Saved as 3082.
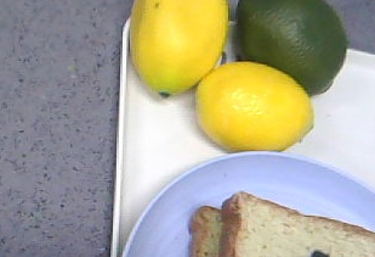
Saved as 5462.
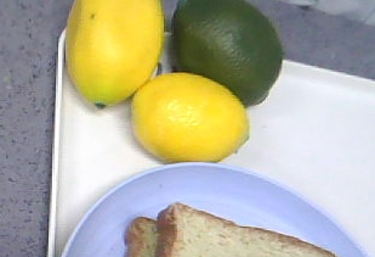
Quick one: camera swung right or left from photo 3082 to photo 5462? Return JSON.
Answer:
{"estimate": "right"}
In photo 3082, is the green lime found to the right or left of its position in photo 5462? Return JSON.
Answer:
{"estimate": "right"}
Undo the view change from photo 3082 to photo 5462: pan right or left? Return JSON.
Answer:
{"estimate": "left"}
